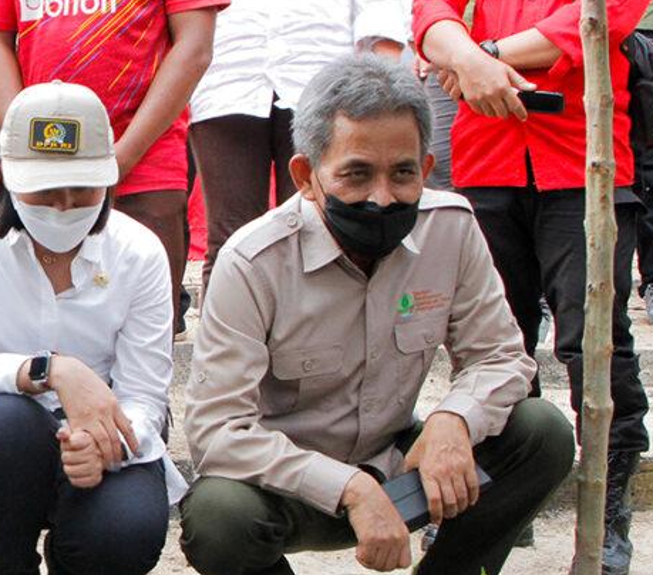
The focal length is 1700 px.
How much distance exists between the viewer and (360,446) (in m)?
3.91

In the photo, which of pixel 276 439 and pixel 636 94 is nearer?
pixel 276 439

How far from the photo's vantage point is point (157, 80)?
15.3 ft

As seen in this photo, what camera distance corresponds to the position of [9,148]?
3.83m

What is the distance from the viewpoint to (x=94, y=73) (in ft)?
15.3

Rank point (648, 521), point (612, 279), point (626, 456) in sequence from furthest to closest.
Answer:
point (648, 521) → point (626, 456) → point (612, 279)

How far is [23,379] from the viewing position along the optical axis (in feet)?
12.2

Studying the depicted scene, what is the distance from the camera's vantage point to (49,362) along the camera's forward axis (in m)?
3.74

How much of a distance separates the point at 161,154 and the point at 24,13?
1.75ft

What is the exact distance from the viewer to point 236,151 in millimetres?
5090

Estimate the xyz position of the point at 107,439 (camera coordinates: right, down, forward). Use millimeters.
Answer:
(-475, 328, 3674)

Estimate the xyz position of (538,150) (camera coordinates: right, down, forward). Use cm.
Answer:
(55, -36, 444)

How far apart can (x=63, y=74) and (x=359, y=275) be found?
1.30m

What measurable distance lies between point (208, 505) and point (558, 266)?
4.19 feet

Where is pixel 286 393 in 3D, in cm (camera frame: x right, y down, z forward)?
(-9, 24, 389)

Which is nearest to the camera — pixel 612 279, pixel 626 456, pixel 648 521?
pixel 612 279

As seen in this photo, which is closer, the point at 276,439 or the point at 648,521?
the point at 276,439

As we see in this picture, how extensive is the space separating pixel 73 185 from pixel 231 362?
536 millimetres

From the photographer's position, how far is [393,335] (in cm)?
387

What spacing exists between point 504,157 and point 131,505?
142 centimetres

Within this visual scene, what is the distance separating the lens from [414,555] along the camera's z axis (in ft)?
15.8

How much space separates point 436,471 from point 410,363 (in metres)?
0.38

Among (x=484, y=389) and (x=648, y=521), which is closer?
(x=484, y=389)
